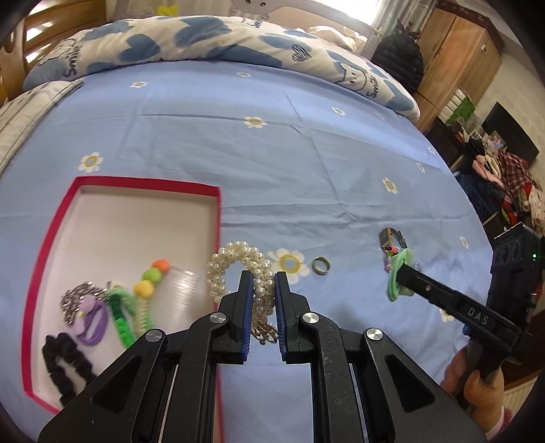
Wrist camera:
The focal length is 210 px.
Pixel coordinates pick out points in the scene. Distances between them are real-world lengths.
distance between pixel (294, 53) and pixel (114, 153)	73.0 cm
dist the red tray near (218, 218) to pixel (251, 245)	5.1 cm
